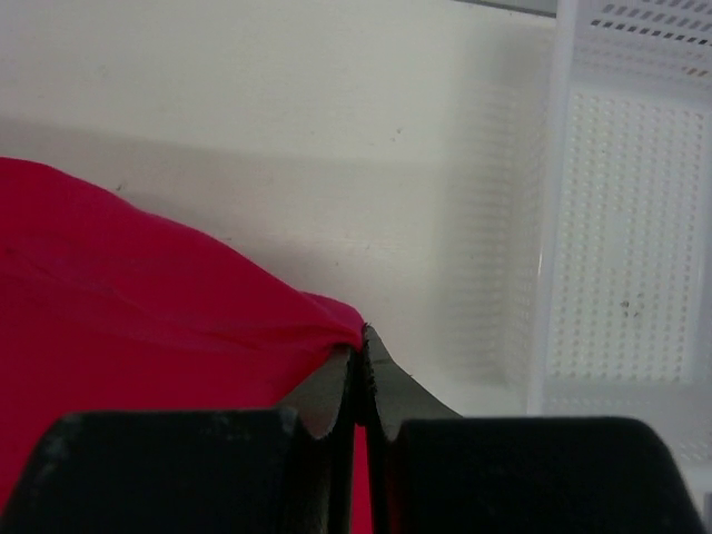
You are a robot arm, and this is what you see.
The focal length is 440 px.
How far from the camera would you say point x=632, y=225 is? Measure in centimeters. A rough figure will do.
39 centimeters
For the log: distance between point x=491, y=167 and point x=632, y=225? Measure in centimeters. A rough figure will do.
15 centimeters
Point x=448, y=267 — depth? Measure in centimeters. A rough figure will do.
37 centimeters
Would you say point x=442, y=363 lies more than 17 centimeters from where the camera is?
Yep
